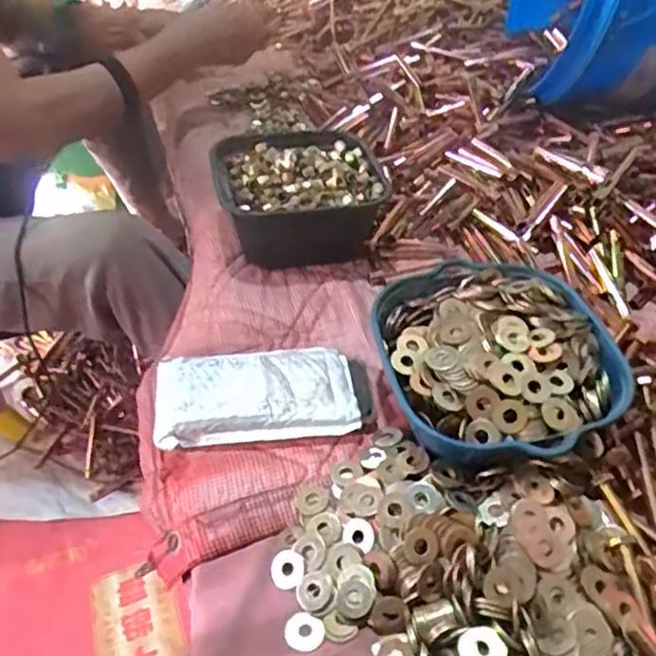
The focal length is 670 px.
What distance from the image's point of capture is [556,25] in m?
0.94

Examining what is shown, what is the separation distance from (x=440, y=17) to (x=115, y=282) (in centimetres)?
64.3

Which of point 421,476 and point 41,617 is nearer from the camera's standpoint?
point 421,476

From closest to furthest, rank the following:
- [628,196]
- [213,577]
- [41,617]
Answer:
[213,577]
[628,196]
[41,617]

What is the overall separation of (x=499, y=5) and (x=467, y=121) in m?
0.28

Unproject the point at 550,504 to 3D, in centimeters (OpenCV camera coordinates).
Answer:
(15.8, 12.5, 47.6)

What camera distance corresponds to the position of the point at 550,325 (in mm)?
542

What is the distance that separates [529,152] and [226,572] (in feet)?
1.81

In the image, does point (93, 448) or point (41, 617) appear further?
point (93, 448)

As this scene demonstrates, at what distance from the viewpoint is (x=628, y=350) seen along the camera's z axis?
0.60 metres

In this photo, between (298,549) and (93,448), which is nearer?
(298,549)

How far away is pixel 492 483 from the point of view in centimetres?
49.3

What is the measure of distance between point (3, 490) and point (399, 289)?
29.69 inches

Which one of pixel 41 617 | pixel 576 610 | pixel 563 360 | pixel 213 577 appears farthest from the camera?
pixel 41 617

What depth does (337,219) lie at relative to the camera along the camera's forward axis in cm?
65.9

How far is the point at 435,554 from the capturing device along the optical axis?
45.5 centimetres

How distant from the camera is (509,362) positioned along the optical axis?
511 mm

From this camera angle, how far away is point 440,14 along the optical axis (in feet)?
3.34

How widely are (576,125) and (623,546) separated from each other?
1.847 ft

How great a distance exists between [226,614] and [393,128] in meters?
0.63

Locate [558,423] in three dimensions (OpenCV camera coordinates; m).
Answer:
(0.169, 0.070, 0.490)

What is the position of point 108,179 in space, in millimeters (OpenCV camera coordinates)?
(-428, -290, 1308)

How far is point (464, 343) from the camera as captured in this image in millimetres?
521
